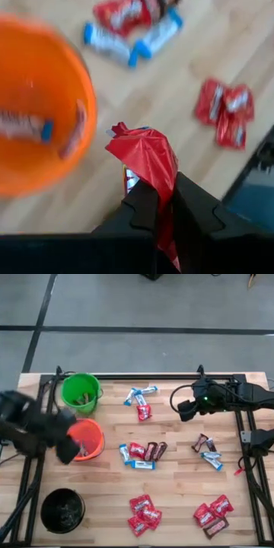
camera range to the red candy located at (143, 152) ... 3.7 inches
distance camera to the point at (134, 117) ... 16.3 inches
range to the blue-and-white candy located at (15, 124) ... 13.4 inches
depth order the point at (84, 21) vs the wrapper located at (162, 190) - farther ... the point at (84, 21)
